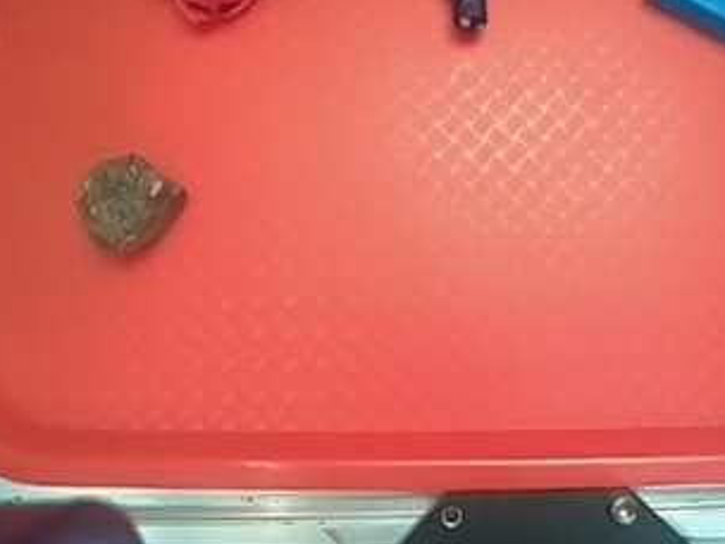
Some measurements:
### depth from camera for the rock at column 129, row 201
(Unit: mm) Roughly is fine.
283

### depth from camera for point column 502, row 523
(Unit: mm) Roughly is fine.
257

### depth from camera for point column 702, row 478
(Unit: mm) Roughly is fine.
263

